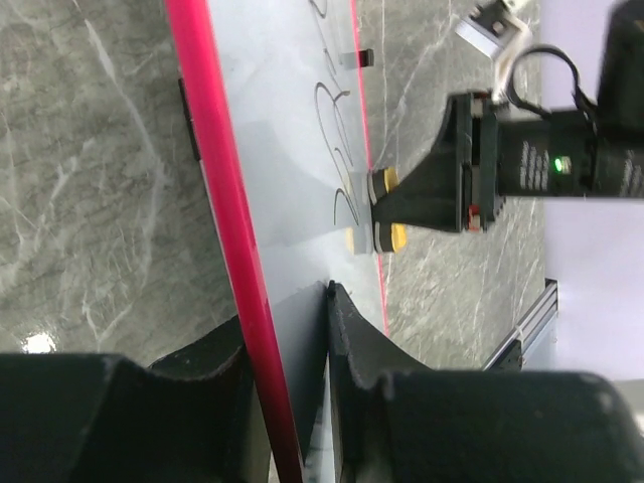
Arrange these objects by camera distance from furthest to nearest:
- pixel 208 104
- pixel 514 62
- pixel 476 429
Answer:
pixel 514 62, pixel 208 104, pixel 476 429

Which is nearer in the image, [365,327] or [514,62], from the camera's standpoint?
[365,327]

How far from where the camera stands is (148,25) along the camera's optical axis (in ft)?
0.800

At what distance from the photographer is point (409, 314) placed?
47.6 cm

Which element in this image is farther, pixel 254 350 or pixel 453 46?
pixel 453 46

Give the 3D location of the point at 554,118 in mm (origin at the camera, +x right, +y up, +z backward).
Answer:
(156, 84, -260)

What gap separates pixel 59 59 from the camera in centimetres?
21.7

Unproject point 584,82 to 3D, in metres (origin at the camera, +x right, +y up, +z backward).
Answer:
(0.430, 0.265, -0.636)

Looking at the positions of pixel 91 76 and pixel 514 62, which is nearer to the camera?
pixel 91 76

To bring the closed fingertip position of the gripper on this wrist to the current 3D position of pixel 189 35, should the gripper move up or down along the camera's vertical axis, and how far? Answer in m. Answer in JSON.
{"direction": "up", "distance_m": 0.052}

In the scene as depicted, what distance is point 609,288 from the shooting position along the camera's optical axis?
745 mm

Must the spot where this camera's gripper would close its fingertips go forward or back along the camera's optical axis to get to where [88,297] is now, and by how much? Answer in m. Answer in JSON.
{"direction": "forward", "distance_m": 0.095}

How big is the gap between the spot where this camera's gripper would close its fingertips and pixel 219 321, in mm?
180

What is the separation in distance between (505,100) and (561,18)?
1.651 ft

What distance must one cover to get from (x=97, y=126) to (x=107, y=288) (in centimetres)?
10.0

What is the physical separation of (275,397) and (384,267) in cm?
35.2

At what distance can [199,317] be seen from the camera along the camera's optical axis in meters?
0.296

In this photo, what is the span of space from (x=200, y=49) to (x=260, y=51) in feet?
0.100

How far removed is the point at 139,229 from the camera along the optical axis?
0.848 ft

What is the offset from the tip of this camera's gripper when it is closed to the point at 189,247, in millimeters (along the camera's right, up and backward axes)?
(-88, 16, -133)

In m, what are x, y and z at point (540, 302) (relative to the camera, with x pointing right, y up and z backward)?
(0.435, -0.115, -0.771)

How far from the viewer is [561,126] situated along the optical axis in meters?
0.255

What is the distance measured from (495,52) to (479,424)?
0.291 metres

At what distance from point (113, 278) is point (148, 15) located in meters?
0.167

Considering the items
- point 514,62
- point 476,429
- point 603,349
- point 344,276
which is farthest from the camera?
point 603,349

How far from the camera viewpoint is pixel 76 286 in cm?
23.9

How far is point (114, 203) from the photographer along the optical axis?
0.246m
